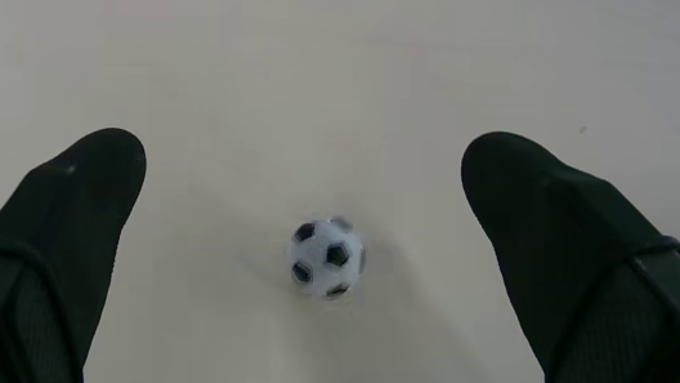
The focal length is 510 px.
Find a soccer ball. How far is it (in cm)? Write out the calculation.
Position in the image: (326, 252)
Edges: (321, 219), (332, 297)
Size in the image = sqrt((332 - 321)^2 + (297 - 219)^2) = 79 px
True size: about 2.3 cm
Distance = focal length * true size / size in the image = 510 * 2.3 / 79 = 14.8 cm
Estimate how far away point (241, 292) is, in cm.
14.7
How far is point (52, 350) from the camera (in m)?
0.066
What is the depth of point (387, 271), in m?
0.156
